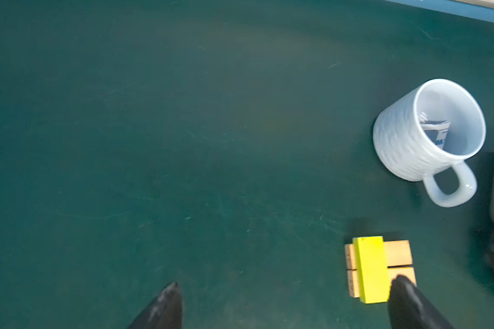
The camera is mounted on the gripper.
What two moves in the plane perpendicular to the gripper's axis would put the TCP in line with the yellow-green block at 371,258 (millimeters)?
The gripper should go 95 millimeters right and 166 millimeters down.
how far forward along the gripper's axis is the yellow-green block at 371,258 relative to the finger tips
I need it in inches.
Something like 6.0 inches.
